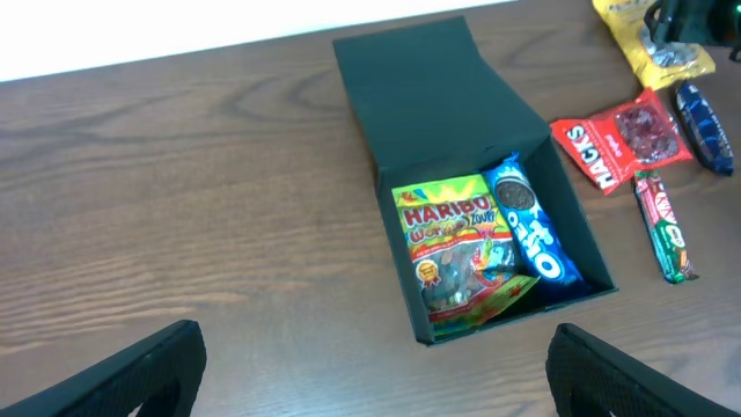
> The box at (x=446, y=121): still ahead of the fingertips after they advance 0.2m in the direction they face? Answer yes or no.
yes
> Measure how far the Oreo packet at (x=549, y=264) is from the gripper's fingertips. (Unit: metres) Just the number.
0.37
> Q: lateral offset of the box from the end effector's fingertips. (Unit: metres)
right 0.09
